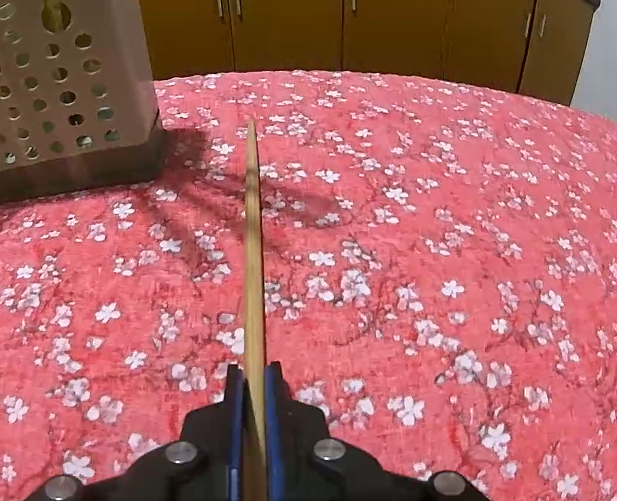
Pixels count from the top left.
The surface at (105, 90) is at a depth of 16.6 centimeters.
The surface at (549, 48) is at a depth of 127.3 centimeters.
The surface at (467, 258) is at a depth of 17.6 centimeters.
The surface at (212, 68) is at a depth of 122.7 centimeters.
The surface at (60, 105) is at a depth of 16.3 centimeters.
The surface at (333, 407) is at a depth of 12.4 centimeters.
